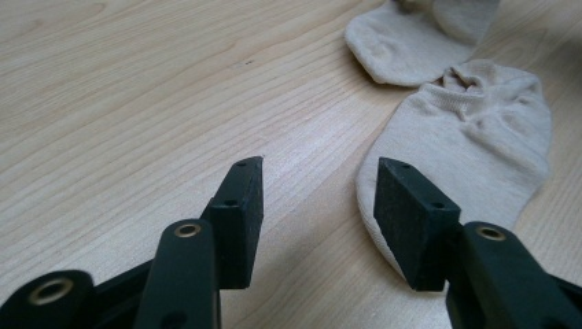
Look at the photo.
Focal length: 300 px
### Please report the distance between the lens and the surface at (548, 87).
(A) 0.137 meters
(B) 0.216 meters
B

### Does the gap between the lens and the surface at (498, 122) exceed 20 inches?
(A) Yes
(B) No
B

